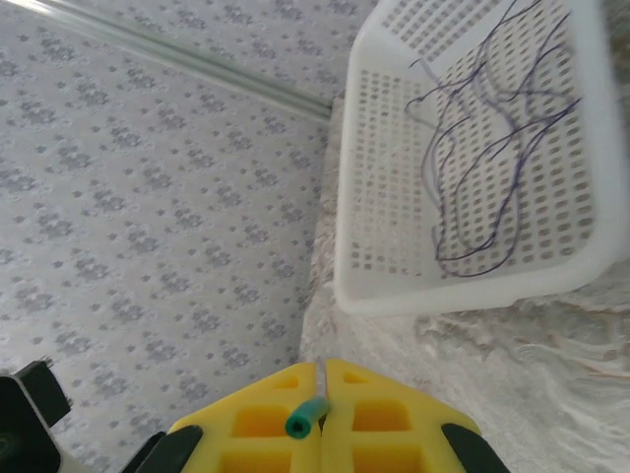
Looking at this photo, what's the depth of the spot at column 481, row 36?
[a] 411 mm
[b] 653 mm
a
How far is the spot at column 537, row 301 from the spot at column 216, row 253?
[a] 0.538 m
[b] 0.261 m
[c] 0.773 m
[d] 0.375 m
a
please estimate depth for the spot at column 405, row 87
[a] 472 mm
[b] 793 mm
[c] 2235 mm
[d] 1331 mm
a
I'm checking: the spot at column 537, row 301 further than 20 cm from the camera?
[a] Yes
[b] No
a
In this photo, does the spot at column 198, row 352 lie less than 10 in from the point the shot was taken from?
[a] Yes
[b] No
b
